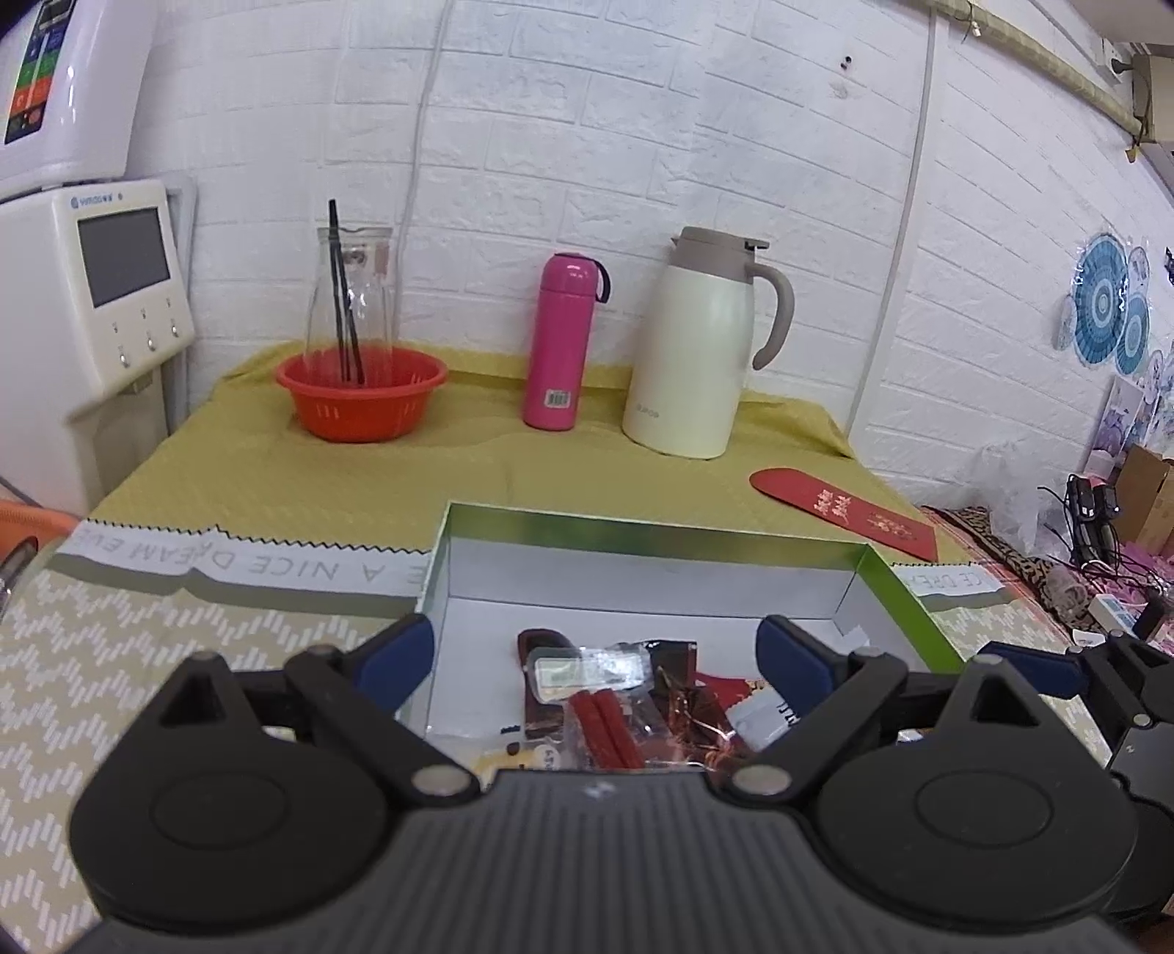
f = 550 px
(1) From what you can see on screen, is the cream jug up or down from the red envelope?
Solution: up
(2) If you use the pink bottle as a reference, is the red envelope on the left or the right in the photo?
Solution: right
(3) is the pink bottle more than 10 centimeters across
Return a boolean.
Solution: false
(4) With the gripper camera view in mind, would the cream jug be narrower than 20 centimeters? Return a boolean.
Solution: true
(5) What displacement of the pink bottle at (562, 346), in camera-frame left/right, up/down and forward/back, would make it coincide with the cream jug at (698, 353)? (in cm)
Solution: 14.9 centimeters to the right, 0.9 centimeters down, 0.7 centimeters back
